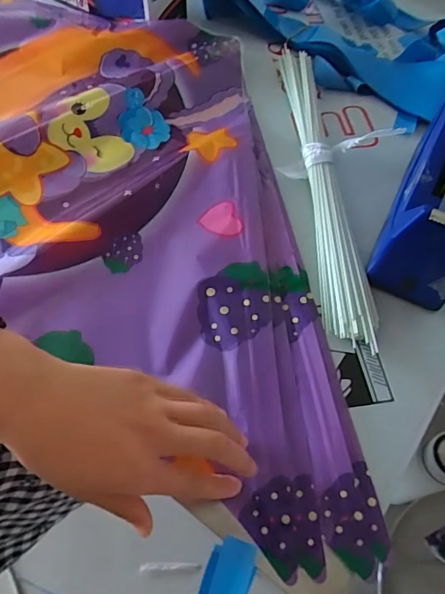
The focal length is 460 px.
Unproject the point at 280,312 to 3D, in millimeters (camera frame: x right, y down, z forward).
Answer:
(49, 13, 391)

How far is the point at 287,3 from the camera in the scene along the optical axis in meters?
0.625

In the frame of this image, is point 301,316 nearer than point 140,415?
No

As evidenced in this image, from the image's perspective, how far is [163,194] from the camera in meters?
0.444

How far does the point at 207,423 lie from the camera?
0.295m

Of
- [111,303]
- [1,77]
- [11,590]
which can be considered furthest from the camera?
[11,590]

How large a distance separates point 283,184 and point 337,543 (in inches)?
12.82

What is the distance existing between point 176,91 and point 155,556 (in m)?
0.653

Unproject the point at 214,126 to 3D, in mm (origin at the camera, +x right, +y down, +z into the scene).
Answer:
(-8, -186, 500)

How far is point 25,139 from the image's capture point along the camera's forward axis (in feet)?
1.535

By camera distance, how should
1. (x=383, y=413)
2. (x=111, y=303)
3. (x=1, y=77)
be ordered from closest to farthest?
(x=383, y=413), (x=111, y=303), (x=1, y=77)

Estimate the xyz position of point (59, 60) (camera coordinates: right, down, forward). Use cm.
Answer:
(-19.3, -28.1, 54.5)

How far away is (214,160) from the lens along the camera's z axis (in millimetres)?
469

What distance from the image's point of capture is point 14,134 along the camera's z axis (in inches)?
18.40

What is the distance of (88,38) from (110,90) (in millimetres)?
96

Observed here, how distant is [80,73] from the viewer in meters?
0.535

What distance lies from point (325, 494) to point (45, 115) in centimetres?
44.4

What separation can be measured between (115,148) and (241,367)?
27.4cm

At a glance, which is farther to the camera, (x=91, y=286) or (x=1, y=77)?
(x=1, y=77)

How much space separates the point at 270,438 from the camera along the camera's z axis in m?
0.341

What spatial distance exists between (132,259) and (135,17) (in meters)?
0.346

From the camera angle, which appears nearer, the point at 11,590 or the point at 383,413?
the point at 383,413

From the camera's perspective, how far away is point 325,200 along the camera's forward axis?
0.455 meters
